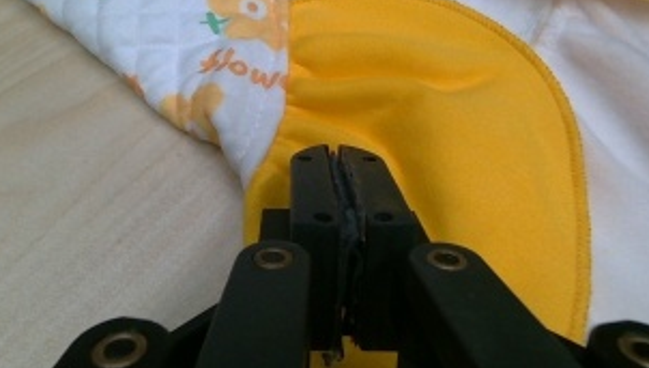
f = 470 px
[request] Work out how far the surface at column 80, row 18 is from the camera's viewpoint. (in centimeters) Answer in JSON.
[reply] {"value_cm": 13.0}
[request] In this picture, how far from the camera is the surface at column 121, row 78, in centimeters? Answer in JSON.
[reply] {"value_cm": 13.1}
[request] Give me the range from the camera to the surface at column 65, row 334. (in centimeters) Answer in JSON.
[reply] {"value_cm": 10.0}
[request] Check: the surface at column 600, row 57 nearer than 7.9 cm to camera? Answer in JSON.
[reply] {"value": false}
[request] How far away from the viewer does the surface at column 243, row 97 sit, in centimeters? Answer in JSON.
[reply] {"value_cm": 11.8}
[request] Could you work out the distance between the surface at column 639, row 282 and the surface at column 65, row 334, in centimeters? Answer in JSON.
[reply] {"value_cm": 13.5}
